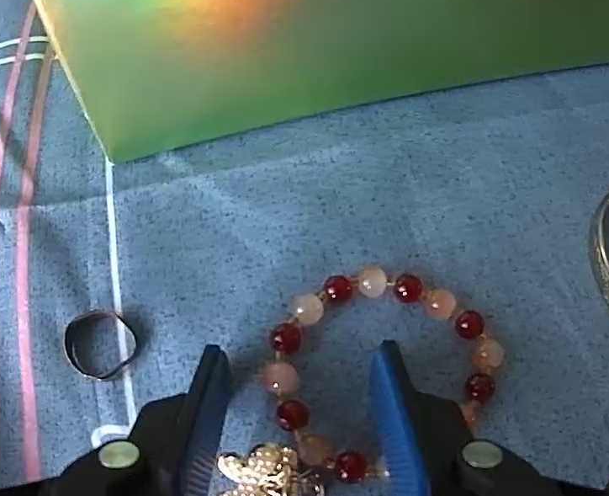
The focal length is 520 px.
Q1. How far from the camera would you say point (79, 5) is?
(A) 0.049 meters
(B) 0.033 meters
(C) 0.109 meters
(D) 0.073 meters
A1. C

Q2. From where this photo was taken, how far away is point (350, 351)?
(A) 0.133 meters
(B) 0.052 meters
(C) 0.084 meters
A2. A

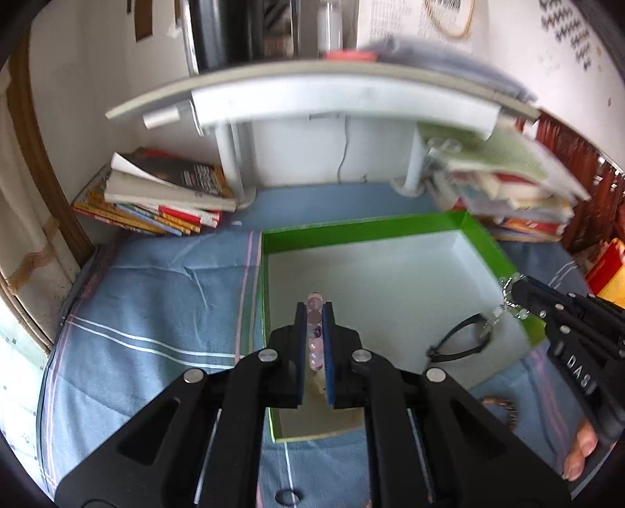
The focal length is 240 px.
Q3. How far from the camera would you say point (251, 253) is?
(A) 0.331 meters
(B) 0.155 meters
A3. A

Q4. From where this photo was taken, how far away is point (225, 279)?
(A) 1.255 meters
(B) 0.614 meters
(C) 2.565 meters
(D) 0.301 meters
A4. D

